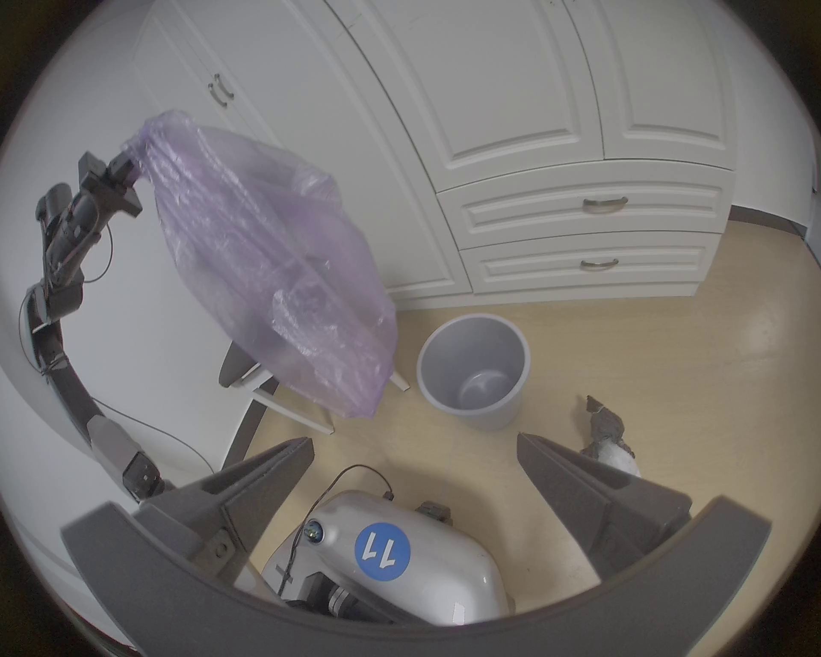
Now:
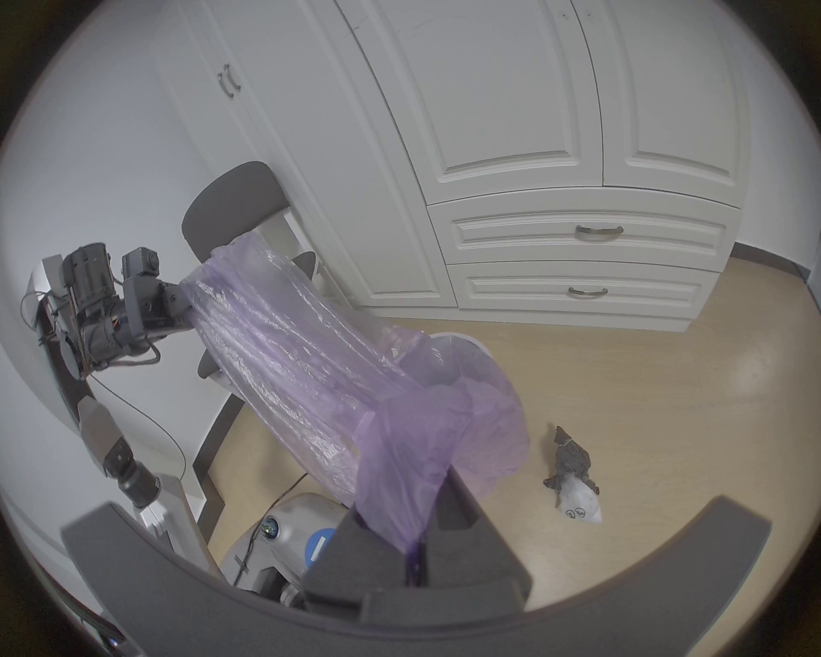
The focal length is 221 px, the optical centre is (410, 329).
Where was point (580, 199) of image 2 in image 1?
[584, 173]
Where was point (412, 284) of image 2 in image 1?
[426, 274]
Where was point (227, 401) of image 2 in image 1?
[248, 409]
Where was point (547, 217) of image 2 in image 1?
[555, 194]
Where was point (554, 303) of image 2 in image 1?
[567, 278]
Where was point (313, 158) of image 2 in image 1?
[317, 158]
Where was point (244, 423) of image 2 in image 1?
[267, 432]
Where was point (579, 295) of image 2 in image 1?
[591, 268]
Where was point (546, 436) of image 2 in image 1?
[576, 408]
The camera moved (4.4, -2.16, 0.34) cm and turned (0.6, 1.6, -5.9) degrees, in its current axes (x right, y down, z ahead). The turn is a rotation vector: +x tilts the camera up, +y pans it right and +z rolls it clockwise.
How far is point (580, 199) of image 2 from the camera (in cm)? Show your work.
Same point in image 1: (584, 173)
Lens distortion: too large to triangulate
Depth ≈ 34.7 cm
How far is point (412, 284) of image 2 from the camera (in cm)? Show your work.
Same point in image 1: (426, 274)
Lens distortion: small
Corrected for the turn = (426, 274) rotated by (-0.6, -1.6, 5.9) degrees = (425, 278)
Parallax in x = 425 − 412 = 13 px
Pixels from centre = 425 − 410 = 15 px
Depth = (focal length × move right − pixels from centre × move ahead) ÷ parallax = (221 × 4.4 − 15 × 0.34) ÷ 13 = (972.4 − 5.1) ÷ 13 = 967.3 ÷ 13 = 74.4 cm
